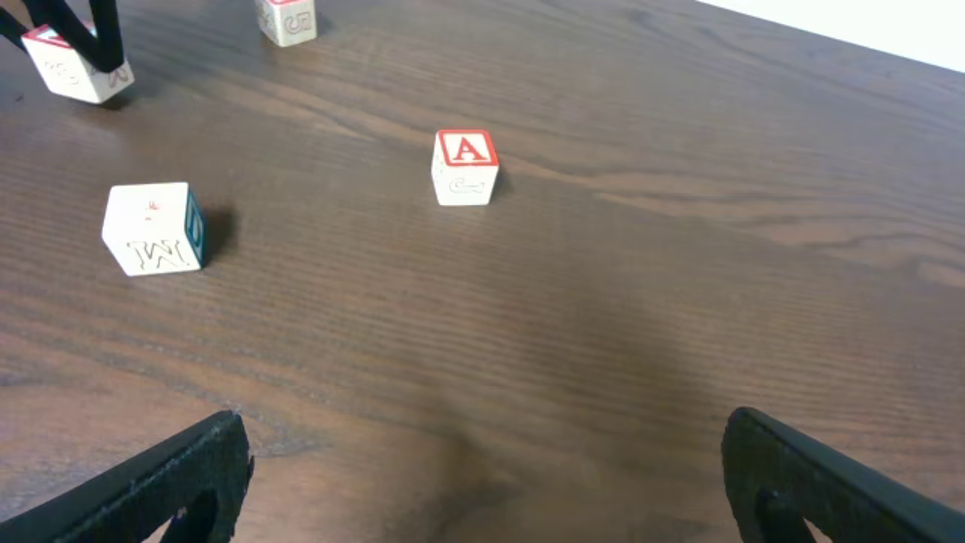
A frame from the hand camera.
Prompt: Am I, at my fingertips, closer than 300 millimetres to the cube at pixel <463, 157>? Return a boolean.
Response: true

Prompt: Teleop check — nudging the hand 80 millimetres forward, would it still be short of the block at pixel <153, 233>? Return a boolean.
Response: true

Prompt: If I want the fingers aimed exactly at the block at pixel <153, 233>, how do I shift them without going forward?
Response: 136 millimetres left, then 1 millimetre up

